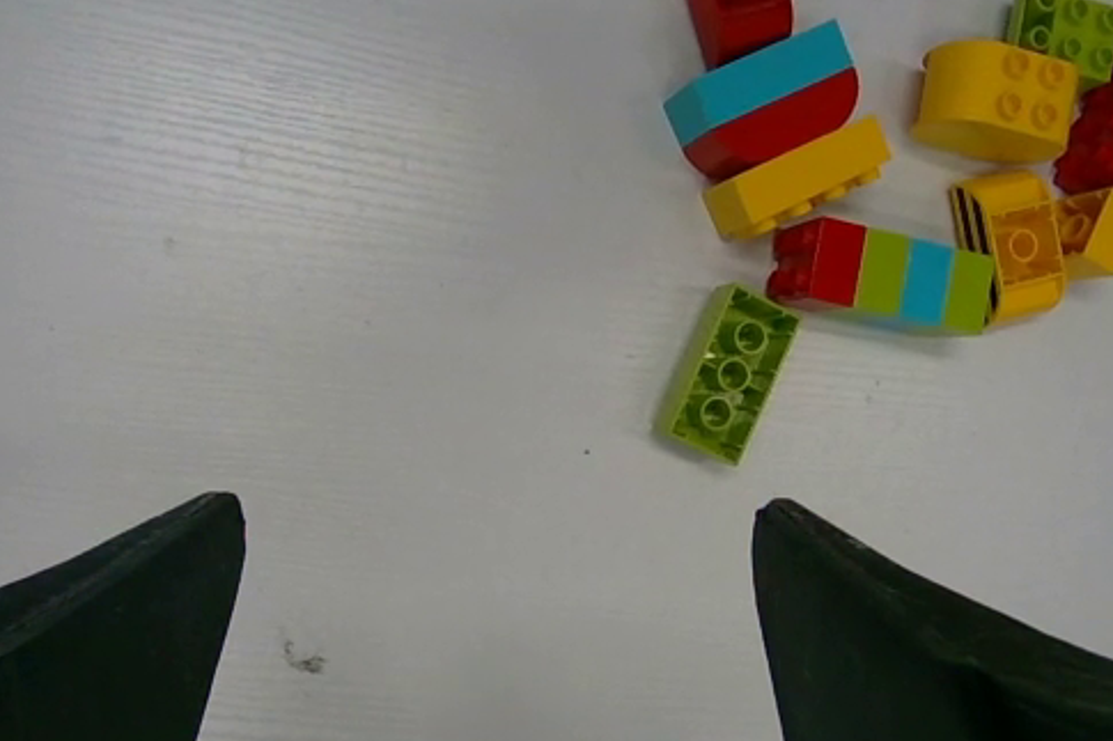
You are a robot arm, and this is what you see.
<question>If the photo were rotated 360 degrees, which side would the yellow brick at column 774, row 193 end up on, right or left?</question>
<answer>right</answer>
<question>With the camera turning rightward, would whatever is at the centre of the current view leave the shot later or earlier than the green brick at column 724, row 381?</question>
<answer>earlier</answer>
